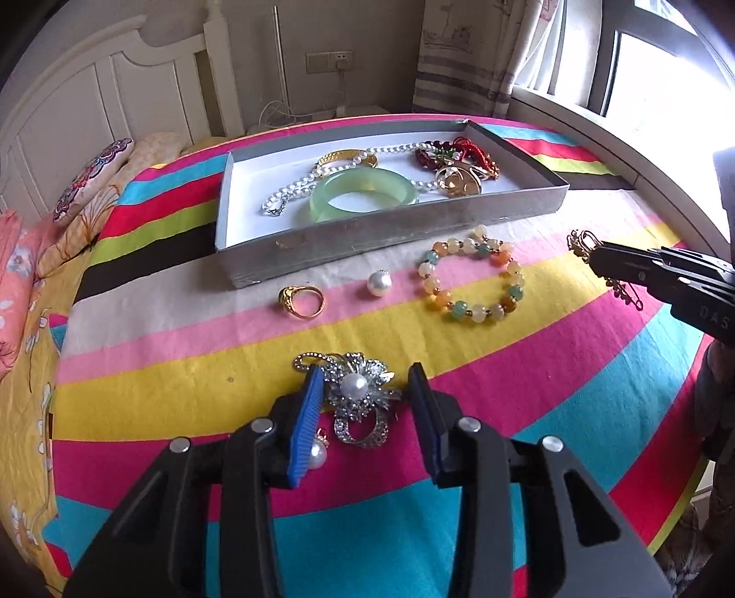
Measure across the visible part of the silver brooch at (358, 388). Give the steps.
True size ≈ 3.1 cm
Endpoints: (330, 406), (388, 370)
Size in pixels = √((388 − 330)² + (406 − 370)²) = 68 px
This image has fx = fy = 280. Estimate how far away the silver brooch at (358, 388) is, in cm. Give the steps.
Depth = focal length × true size / size in pixels = 280 × 3.1 / 68 = 12.8 cm
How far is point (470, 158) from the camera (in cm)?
26.9
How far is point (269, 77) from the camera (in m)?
0.71
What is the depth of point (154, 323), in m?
0.15
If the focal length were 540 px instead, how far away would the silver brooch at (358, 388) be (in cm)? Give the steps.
Depth = focal length × true size / size in pixels = 540 × 3.1 / 68 = 24.6 cm
